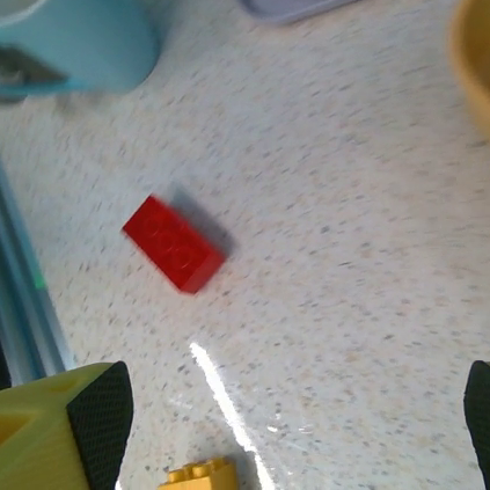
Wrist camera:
Q1. Would turning the camera right swing it toward or away from the light blue mug near 59,15?
A1. away from

Q2. Starting at the red lego near 175,242 in the picture, which direction, left or right, leads horizontally to the light blue mug near 59,15?
A2. left

